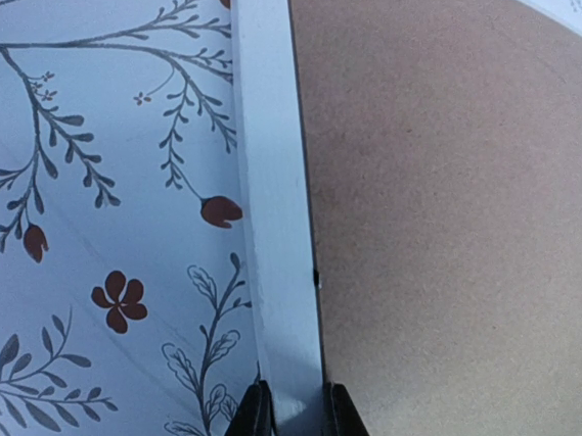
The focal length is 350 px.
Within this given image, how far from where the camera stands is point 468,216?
0.119 metres

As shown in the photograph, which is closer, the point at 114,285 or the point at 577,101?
the point at 114,285

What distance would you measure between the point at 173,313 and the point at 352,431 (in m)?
0.058

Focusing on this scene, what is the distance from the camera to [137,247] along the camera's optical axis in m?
0.091

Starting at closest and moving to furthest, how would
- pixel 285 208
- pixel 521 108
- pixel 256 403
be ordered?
pixel 256 403 < pixel 285 208 < pixel 521 108

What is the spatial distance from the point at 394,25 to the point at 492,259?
0.324 feet

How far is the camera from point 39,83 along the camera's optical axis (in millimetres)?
83

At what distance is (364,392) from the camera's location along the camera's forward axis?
106 millimetres

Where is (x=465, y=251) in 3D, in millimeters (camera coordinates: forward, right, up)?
(118, 65, -12)

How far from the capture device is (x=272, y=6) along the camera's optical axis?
101 mm

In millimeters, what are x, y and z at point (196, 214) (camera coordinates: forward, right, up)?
(96, -27, 1)

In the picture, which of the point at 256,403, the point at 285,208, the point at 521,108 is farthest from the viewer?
the point at 521,108

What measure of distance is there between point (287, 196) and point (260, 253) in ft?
0.060

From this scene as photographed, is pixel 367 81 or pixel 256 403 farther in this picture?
pixel 367 81

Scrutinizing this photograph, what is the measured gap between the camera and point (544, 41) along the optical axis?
0.465 ft

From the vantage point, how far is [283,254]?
10.1 cm

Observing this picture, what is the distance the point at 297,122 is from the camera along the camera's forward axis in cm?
10.3

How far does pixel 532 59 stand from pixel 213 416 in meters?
0.210

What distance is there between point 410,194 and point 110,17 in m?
0.115

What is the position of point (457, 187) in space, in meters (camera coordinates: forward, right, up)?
(0.118, 0.061, 0.011)

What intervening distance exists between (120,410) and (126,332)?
27mm

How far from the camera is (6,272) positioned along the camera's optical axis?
0.259ft

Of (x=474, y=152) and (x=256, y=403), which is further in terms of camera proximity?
(x=474, y=152)
